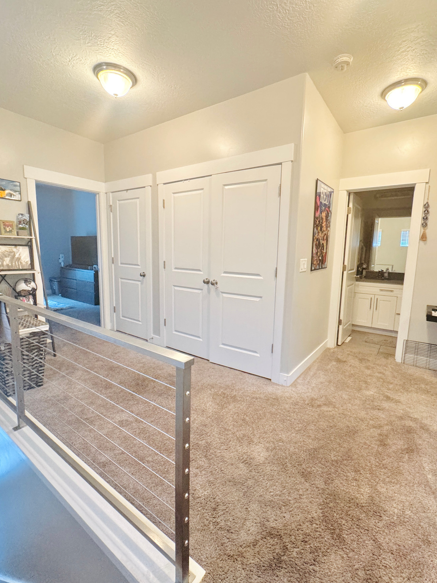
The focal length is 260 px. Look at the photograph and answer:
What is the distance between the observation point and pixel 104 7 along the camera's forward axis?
1.58m

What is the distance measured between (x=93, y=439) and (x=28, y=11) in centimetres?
270

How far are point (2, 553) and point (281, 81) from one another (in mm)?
4603

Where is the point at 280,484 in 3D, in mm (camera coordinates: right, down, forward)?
(338, 1024, 1417)

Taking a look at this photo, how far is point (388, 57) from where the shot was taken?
1844 mm

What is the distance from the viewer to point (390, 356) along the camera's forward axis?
10.4ft

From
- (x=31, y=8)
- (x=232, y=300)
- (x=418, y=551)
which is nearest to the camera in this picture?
(x=418, y=551)

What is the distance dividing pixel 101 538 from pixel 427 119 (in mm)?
4056

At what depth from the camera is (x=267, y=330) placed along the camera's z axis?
245 cm

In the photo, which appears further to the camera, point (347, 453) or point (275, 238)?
point (275, 238)

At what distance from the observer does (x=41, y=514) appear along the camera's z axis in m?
1.68

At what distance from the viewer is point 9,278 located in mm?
2988

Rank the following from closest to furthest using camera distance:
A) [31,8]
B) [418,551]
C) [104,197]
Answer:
1. [418,551]
2. [31,8]
3. [104,197]

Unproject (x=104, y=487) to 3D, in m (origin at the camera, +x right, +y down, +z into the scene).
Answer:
(-0.51, 0.89, 1.23)

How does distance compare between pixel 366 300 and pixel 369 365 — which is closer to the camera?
pixel 369 365

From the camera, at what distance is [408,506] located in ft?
4.23

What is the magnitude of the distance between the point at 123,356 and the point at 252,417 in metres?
1.72

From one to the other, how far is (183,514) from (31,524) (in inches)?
66.4

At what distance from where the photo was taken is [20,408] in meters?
1.73

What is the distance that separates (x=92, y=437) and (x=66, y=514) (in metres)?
0.41

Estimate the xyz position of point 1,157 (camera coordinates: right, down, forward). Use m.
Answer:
(-2.28, -1.42, 2.83)

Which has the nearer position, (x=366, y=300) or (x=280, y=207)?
(x=280, y=207)

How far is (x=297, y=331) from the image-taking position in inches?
98.0
